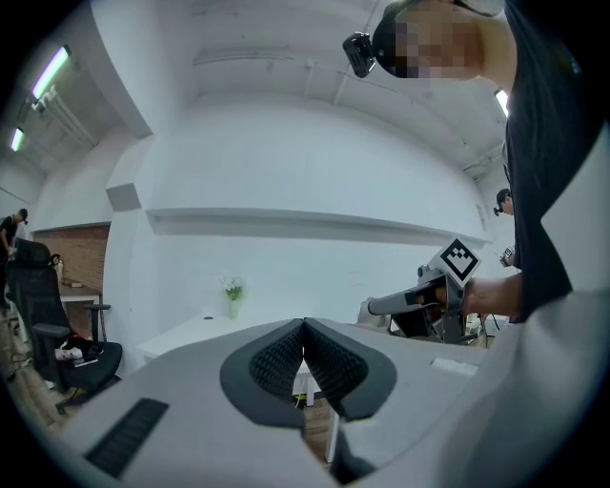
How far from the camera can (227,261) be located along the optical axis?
97.6cm

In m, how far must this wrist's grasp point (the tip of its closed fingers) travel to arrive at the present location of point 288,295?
0.97

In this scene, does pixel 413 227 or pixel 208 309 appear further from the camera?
pixel 413 227

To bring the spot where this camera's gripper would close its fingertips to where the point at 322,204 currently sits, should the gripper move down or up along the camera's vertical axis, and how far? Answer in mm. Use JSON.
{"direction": "up", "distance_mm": 349}

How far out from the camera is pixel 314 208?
1.00 meters

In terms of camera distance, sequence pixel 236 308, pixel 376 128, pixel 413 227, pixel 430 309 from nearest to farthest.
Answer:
pixel 430 309 < pixel 236 308 < pixel 413 227 < pixel 376 128

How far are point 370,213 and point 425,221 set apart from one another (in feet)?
2.43

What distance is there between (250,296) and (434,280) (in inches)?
40.72

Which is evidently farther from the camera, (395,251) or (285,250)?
(395,251)

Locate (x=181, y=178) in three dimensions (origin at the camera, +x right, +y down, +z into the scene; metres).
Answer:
(-0.966, -0.519, 0.864)

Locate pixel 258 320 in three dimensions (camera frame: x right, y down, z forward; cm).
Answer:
(-30.6, 50.5, 86.7)

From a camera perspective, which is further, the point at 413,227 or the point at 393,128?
the point at 393,128

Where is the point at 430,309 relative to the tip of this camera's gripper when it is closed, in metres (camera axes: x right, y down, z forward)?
(0.193, 0.050, 0.066)

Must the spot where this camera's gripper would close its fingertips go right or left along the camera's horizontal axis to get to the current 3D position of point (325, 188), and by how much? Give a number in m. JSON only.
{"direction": "right", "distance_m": 0.150}

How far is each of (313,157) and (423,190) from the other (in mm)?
1320

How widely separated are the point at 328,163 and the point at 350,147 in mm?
364

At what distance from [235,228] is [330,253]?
760mm

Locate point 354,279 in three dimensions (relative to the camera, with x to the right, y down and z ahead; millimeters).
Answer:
(405, 289, 1132)

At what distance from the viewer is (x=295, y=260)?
1071 mm

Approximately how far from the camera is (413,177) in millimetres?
1315

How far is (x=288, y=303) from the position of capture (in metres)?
1.00

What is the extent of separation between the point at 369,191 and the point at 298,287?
98.6 cm

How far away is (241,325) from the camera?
0.75 m

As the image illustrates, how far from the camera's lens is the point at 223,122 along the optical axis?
40.35 inches

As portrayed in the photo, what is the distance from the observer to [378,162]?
4.053ft

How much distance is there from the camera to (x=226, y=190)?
2.998 ft

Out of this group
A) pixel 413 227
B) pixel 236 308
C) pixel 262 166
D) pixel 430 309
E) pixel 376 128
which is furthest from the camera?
pixel 376 128
